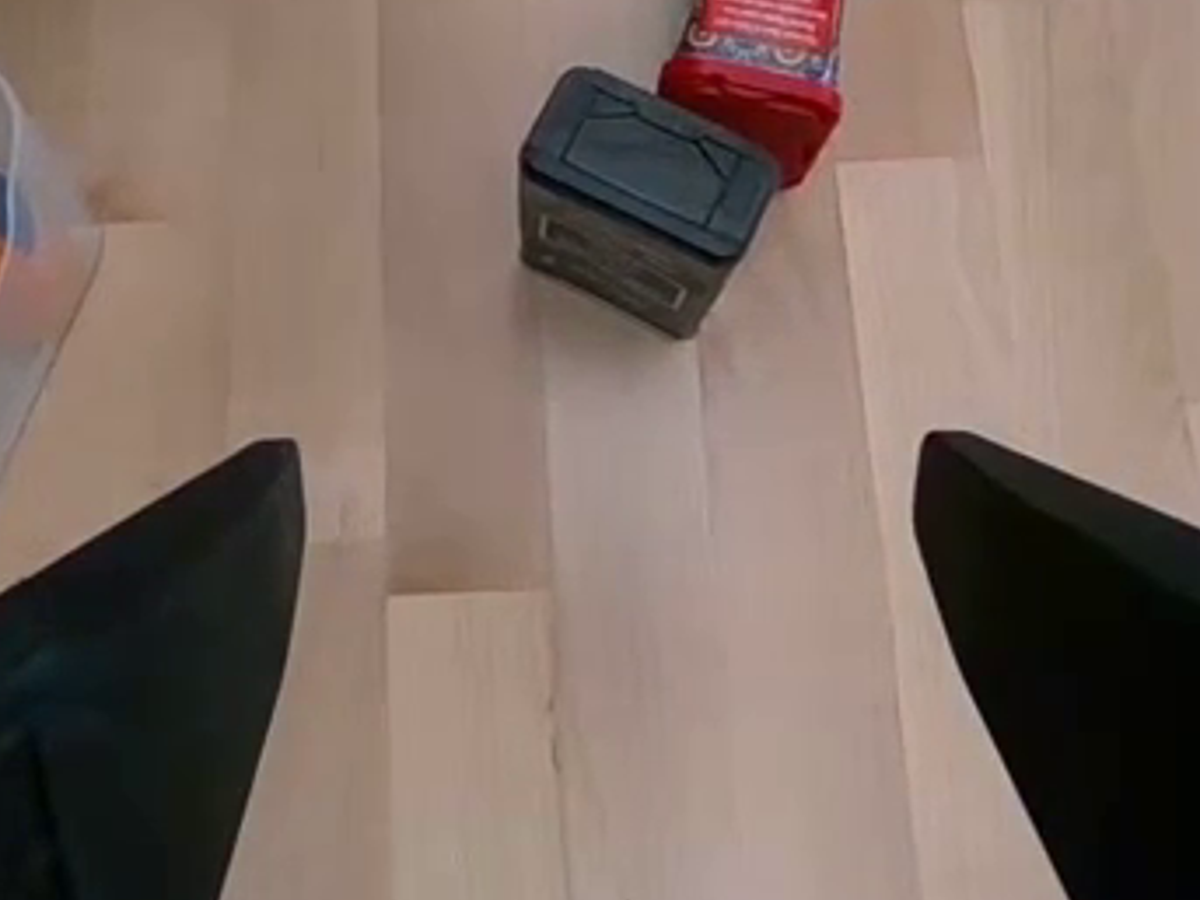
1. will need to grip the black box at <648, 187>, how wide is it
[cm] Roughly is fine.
Best guess: 6 cm.
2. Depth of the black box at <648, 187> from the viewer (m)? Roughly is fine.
Roughly 0.27 m.
